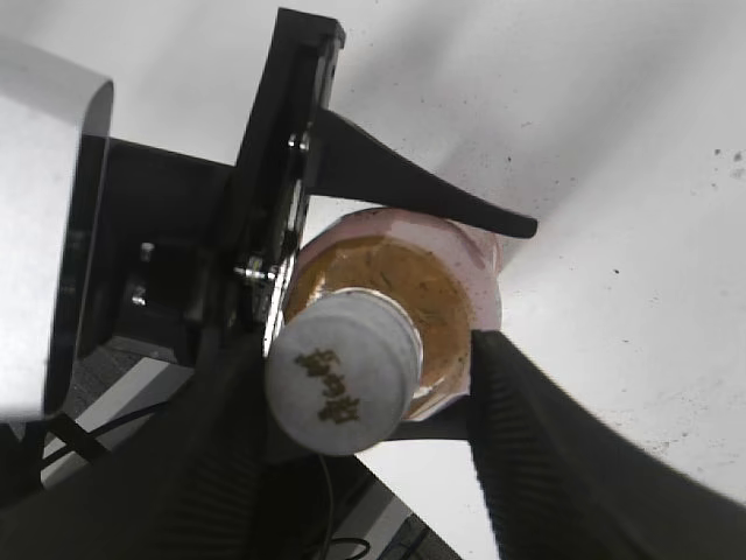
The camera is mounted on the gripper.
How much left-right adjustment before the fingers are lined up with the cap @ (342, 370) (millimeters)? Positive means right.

-6

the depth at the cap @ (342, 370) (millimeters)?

112

